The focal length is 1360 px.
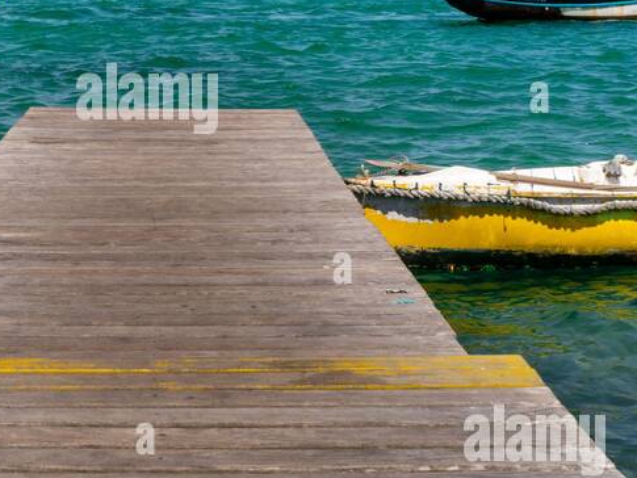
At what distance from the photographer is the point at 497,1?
47884 mm

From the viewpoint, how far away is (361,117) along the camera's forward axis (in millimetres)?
24613

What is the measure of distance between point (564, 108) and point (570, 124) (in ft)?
7.87

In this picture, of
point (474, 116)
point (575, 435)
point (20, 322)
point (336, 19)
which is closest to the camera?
point (575, 435)

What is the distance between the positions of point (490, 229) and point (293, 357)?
6.42 metres

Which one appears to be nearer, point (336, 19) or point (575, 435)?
point (575, 435)

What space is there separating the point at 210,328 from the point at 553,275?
657 centimetres

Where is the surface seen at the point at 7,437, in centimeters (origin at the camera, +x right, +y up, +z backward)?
(-131, -84, -564)

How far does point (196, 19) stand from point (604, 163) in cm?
3721

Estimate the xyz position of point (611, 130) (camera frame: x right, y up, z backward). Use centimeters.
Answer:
(501, 189, -2413)

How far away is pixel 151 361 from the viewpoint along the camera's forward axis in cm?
679

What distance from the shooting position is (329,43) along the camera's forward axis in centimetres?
4050

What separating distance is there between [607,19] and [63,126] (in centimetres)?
3637

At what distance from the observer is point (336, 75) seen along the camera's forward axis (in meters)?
32.0

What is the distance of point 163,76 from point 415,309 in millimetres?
23251

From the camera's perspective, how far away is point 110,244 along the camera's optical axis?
368 inches

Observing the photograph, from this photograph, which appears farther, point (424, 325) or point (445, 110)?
point (445, 110)

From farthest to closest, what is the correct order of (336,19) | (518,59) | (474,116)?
(336,19) > (518,59) > (474,116)

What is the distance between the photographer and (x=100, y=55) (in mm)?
35890

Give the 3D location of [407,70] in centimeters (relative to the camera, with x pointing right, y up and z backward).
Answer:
(216, 412, -3335)

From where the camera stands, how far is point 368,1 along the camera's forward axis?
62.7 metres

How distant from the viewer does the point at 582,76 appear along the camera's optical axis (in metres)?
33.3

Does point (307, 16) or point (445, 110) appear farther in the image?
point (307, 16)
